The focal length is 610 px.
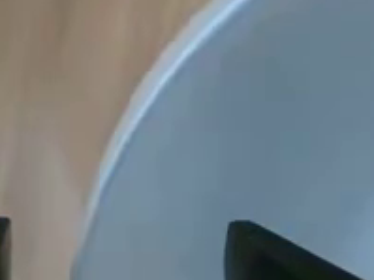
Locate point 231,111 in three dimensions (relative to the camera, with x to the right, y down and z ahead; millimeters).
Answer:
(9, -6, 128)

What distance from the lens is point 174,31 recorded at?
0.154m

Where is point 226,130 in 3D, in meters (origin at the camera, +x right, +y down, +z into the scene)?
(0.008, -0.002, 0.130)

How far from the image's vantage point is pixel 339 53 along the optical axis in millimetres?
135

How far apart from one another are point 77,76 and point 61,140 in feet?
0.058

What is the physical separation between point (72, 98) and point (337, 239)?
0.078 m

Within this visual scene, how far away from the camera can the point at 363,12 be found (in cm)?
13.0

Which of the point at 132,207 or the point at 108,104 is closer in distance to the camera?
the point at 132,207

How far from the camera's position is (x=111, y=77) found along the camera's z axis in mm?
154

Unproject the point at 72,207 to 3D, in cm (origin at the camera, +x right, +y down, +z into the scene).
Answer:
(-3.1, 1.8, 16.4)

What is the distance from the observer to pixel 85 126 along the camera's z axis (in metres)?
0.157

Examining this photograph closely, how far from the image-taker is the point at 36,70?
15.0 cm

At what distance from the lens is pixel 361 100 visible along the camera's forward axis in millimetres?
149

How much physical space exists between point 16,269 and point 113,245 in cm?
6.0

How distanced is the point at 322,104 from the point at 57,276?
8.6 cm

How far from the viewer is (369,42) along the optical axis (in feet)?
0.450

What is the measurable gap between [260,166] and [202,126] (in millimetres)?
23

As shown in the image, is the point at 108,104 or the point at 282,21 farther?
the point at 108,104

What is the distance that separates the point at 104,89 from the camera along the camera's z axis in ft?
0.508

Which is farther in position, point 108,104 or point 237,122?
point 108,104
